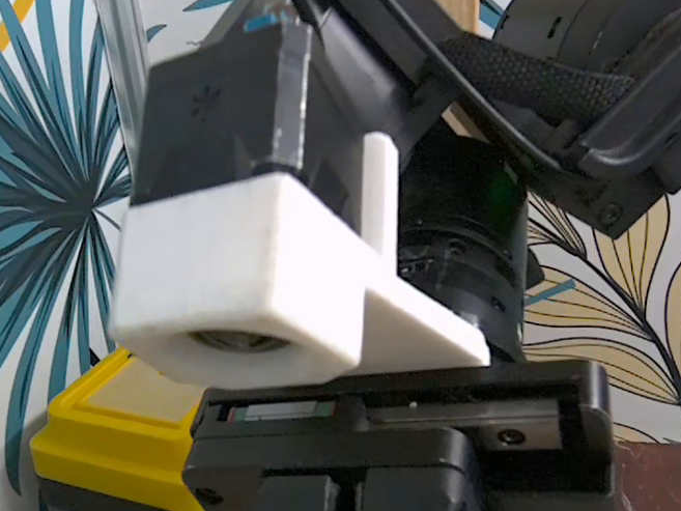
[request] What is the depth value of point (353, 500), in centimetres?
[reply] About 15.2 cm.
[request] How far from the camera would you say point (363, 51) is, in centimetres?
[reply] About 21.1 cm.
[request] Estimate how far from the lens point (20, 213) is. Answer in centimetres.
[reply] About 58.8 cm.
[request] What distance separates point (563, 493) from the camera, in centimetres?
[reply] About 15.5 cm.
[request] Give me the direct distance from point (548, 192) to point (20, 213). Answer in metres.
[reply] About 0.495 m.
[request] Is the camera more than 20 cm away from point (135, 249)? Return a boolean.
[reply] False
